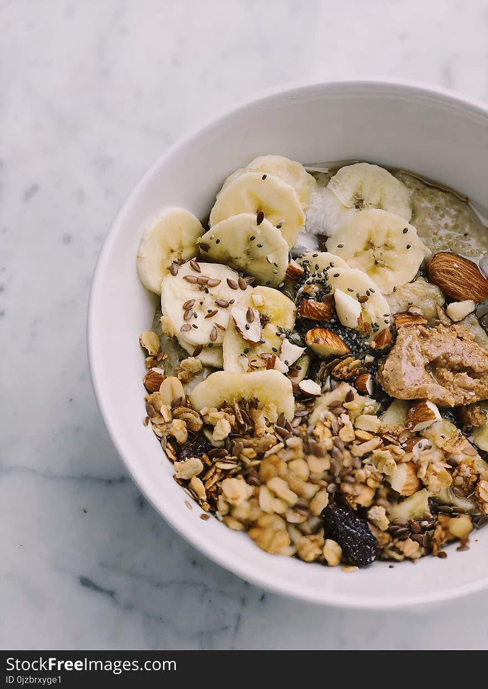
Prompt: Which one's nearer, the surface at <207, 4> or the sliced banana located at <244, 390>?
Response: The sliced banana located at <244, 390> is nearer the lens.

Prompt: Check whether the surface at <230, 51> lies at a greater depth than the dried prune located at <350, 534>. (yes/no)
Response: Yes

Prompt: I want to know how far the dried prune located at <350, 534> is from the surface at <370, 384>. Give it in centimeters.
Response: Looks like 5.1 cm.

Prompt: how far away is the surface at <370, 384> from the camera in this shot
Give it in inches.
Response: 13.9 in.

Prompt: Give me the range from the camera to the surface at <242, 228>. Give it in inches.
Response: Somewhere near 13.7 in.

